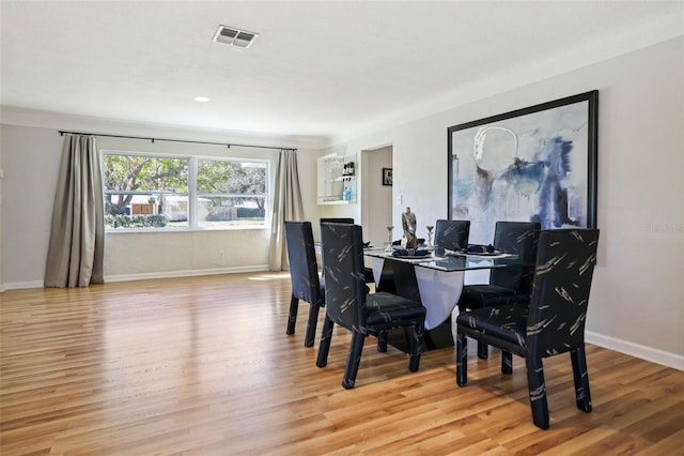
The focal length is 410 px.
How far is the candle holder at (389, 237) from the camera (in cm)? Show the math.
Opposite edges: (390, 225), (388, 252)
Real size ≈ 23.0 cm
Size in pixels = sqrt((390 - 388)^2 + (252 - 225)^2) = 27 px
Depth = focal length * real size / size in pixels = 410 * 23.0 / 27 = 349.3 cm
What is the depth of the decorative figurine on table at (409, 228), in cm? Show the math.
Opposite edges: (407, 207), (411, 249)
Real size ≈ 33.0 cm
Size in pixels = sqrt((411 - 407)^2 + (249 - 207)^2) = 42 px
Depth = focal length * real size / size in pixels = 410 * 33.0 / 42 = 322.1 cm
